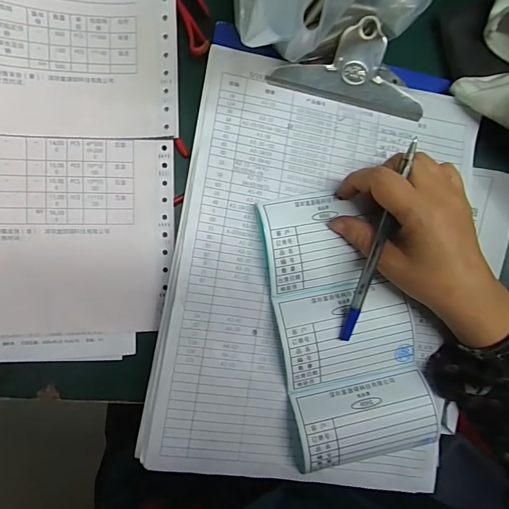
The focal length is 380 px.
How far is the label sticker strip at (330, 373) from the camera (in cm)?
26.9
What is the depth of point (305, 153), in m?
0.26
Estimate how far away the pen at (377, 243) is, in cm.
25.4
